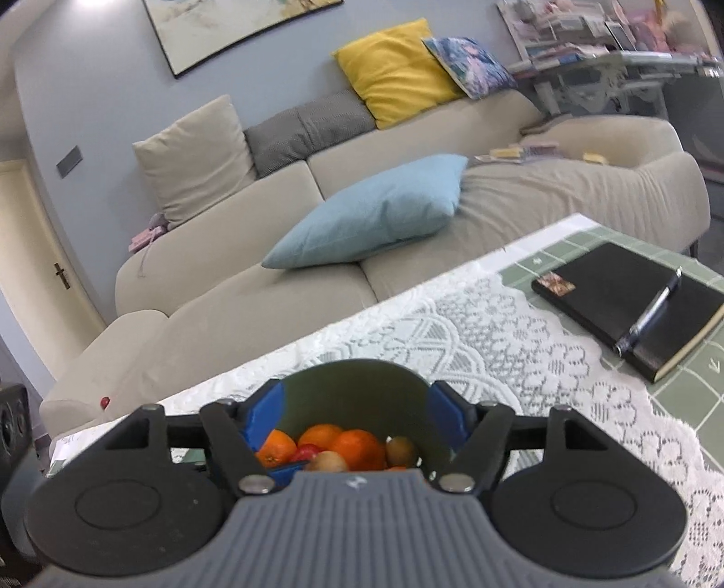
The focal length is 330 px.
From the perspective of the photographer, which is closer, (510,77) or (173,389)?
(173,389)

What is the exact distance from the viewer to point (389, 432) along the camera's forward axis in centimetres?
25.9

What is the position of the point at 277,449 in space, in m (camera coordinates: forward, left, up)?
(0.240, 0.065, -0.120)

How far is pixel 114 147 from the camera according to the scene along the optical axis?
115.0cm

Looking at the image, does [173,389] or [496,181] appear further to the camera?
[496,181]

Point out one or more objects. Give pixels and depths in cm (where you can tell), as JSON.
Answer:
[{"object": "pale blue square cushion", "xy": [376, 212], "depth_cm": 65.0}, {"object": "dark slim pen", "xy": [653, 312]}, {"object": "tabletop", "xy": [681, 408]}]

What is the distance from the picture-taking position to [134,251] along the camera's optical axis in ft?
4.09

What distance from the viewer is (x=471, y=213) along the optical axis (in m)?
0.67

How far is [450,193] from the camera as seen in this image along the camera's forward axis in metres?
0.62

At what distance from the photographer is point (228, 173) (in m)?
1.20

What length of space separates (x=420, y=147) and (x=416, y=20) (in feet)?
2.27

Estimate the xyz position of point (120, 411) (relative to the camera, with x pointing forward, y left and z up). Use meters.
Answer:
(0.580, 0.532, -0.254)

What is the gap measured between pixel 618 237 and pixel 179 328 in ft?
3.24

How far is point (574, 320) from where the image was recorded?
11.91 inches

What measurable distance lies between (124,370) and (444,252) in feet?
3.04

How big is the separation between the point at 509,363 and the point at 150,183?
1430 millimetres

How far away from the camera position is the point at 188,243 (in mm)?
1177

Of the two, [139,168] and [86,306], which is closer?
[139,168]
